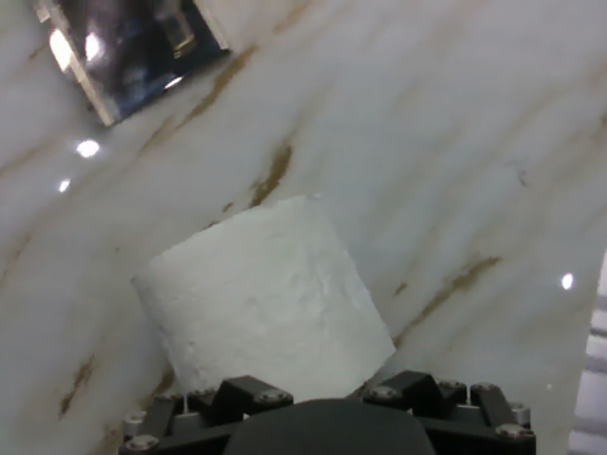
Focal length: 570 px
Q1. Which has the lower depth value, the point at (x=300, y=86) or the point at (x=205, y=327)? Answer in a sentence.
A1. In this photo, of the point at (x=300, y=86) and the point at (x=205, y=327), the one closer to the camera is the point at (x=205, y=327).

Q2. I want to know how far the point at (x=463, y=139) is from the point at (x=300, y=86). Answer in metres. Answer in a sentence.
A2. The 3D distance between the point at (x=463, y=139) and the point at (x=300, y=86) comes to 0.113 metres.

Q3. Camera-to-point at (x=463, y=139) range in metres? Answer in a sentence.
A3. The photo places the point at (x=463, y=139) at a depth of 0.366 metres.

Q4. From this vantage point, how far off is the point at (x=400, y=310) in metres? Answer in a sentence.
A4. The depth of the point at (x=400, y=310) is 0.368 metres.

Q5. Let me know the depth of the point at (x=512, y=90). Answer in metres. Answer in a sentence.
A5. The camera is separated from the point at (x=512, y=90) by 0.363 metres.

Q6. Straight-line distance, the point at (x=512, y=90) to the point at (x=400, y=310) in metres? Answer in a sentence.
A6. From the point at (x=512, y=90) to the point at (x=400, y=310) it is 0.160 metres.

Q7. How far apart are the point at (x=205, y=327) and the point at (x=573, y=292) in real space, point to point in metres? Answer in a sentence.
A7. Measured in 3D, the distance from the point at (x=205, y=327) to the point at (x=573, y=292) is 0.230 metres.

